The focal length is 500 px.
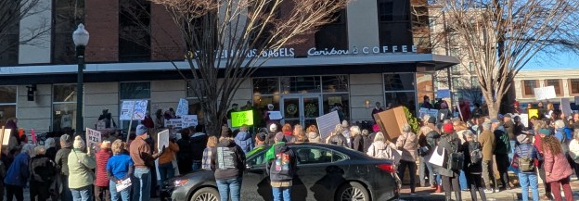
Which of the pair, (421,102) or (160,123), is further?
(421,102)

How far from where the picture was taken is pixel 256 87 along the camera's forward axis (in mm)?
22063

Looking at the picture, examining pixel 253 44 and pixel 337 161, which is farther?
pixel 253 44

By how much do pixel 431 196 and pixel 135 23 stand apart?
14.8 m

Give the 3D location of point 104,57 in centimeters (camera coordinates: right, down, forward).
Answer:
(-821, -189, 2171)

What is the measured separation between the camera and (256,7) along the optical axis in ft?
51.9

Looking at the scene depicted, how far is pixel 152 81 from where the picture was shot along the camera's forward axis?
2177cm

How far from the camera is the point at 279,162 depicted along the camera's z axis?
28.2 ft

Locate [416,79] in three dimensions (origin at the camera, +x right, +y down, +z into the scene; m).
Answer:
(5.62, -0.95, 22.34)

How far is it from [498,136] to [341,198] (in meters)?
5.00

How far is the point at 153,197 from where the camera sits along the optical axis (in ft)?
40.4

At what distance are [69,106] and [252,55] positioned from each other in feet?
31.4

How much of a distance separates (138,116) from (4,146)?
4.01 m

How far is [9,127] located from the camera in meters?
15.9

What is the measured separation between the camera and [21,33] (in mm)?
21361

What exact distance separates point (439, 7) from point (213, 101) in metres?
10.1

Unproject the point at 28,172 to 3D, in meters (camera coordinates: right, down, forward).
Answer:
(-5.16, 1.43, 9.57)

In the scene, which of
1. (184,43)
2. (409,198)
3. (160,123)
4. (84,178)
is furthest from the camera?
(160,123)

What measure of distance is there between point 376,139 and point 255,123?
7590 mm

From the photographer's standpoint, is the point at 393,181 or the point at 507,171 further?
the point at 507,171

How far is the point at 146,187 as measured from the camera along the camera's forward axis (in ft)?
30.7

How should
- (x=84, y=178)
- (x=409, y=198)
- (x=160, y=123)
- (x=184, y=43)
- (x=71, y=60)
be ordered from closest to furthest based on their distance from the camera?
(x=84, y=178) → (x=409, y=198) → (x=184, y=43) → (x=160, y=123) → (x=71, y=60)

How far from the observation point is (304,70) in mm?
21612
